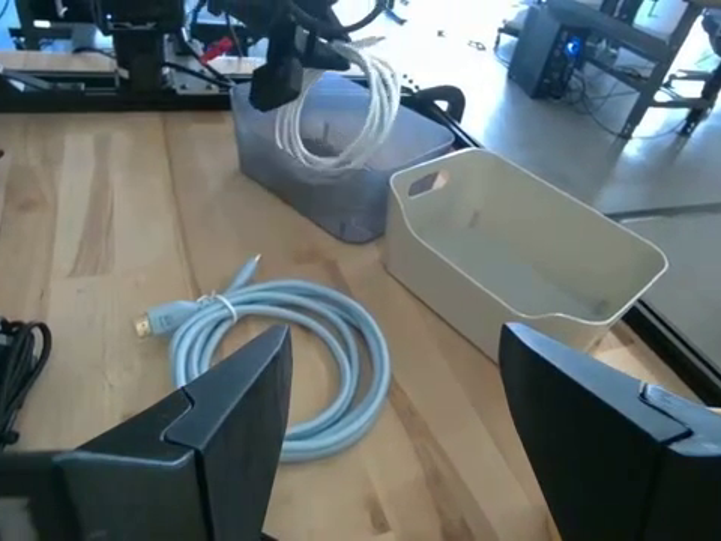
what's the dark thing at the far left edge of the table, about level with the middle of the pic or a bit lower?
It's a bundled black cable, partly cut off by the edge of the frame.
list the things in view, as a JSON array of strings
["coiled light blue cable", "coiled white cable", "translucent grey bin", "beige bin", "black cable", "black gripper fingers", "black robot arm", "wooden tabletop", "computer tower"]
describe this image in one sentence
A gripper's black fingers reach over a wooden tabletop with a coiled light blue cable and two bins, while another robot arm holds a coiled white cable over the grey bin.
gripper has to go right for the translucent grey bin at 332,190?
Nope
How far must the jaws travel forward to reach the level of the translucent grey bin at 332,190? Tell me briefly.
13.0 inches ahead.
